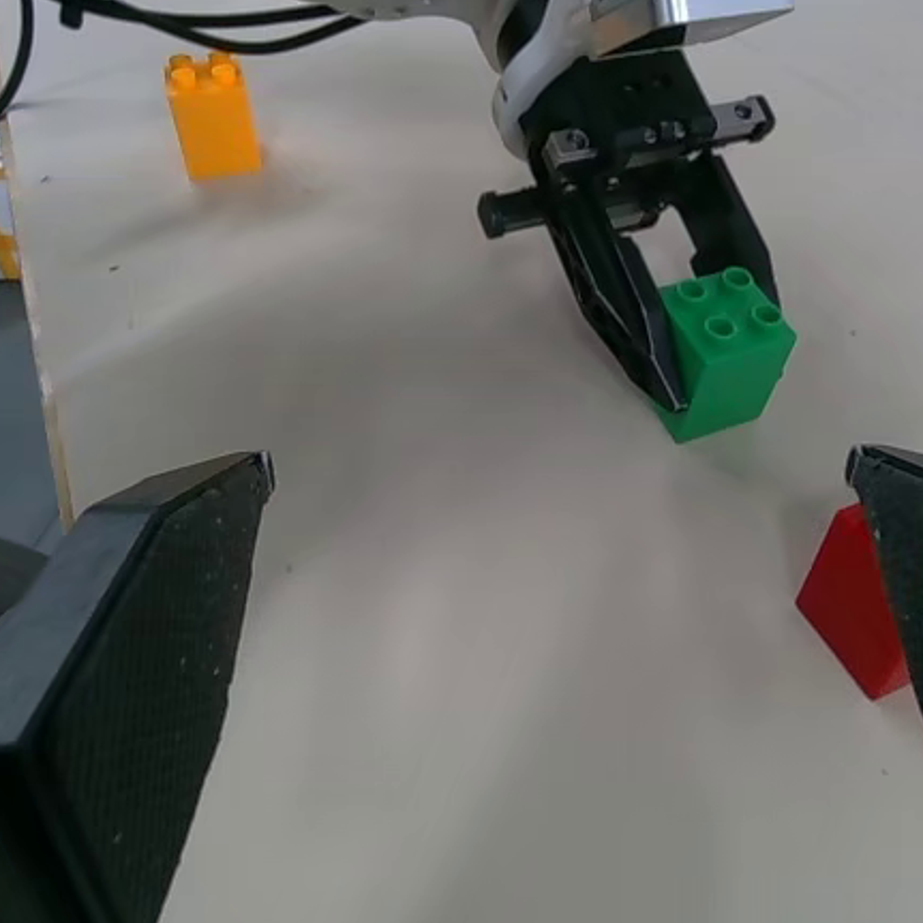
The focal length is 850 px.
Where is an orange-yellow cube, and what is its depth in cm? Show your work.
Location: (210, 112)
Edge pixels: (199, 58), (227, 176)
Span in the image = √((227 - 199)² + (176 - 58)²) = 121 px
True span ≈ 4.7 cm
Distance from the camera = focal length × true span / span in the image = 850 × 4.7 / 121 = 33.0 cm
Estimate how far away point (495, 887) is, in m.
0.168
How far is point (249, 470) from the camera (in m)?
0.092
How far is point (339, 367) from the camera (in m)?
0.276
